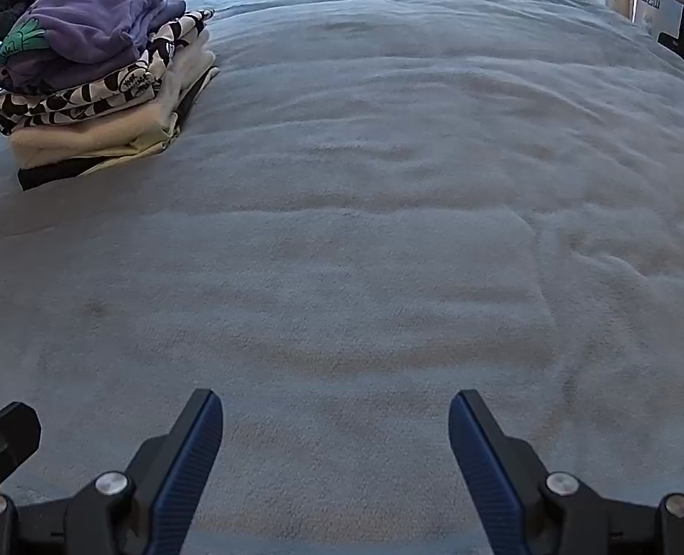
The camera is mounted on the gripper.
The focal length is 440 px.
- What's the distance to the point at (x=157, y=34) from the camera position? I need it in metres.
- 0.47 m
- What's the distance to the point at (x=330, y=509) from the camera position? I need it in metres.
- 0.21 m
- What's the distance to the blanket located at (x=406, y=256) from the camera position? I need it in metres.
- 0.33 m
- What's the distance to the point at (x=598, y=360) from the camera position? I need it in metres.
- 0.24 m
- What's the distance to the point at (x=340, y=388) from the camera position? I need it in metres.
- 0.25 m
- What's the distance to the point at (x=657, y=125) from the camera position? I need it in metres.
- 0.44 m
